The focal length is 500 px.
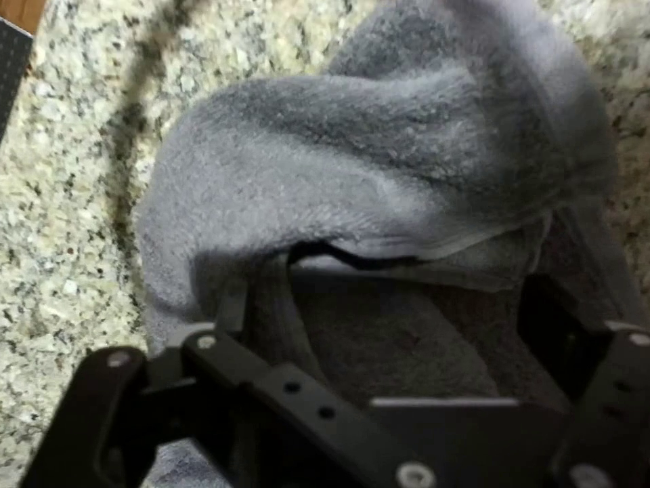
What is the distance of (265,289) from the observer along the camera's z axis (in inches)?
6.79

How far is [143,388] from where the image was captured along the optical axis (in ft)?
0.34

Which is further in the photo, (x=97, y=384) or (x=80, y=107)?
(x=80, y=107)

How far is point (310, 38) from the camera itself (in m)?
0.25

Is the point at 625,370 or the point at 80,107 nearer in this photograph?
the point at 625,370

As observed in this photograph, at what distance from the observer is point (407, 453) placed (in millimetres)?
74

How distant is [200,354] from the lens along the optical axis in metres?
0.11

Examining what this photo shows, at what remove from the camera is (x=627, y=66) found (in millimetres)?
253

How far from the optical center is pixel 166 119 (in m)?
0.26

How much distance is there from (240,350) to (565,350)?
88 millimetres

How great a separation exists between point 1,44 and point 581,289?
115.9 cm

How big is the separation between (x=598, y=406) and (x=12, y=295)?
1.044 feet

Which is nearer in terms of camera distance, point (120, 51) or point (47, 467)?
point (47, 467)

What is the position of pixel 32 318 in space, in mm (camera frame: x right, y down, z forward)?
(-184, 47, 302)

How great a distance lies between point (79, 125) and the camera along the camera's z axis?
0.859 feet

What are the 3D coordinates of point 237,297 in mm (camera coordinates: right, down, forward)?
(-24, 15, 138)

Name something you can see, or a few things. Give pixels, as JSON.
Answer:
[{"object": "crumpled grey cloth", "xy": [279, 177]}]
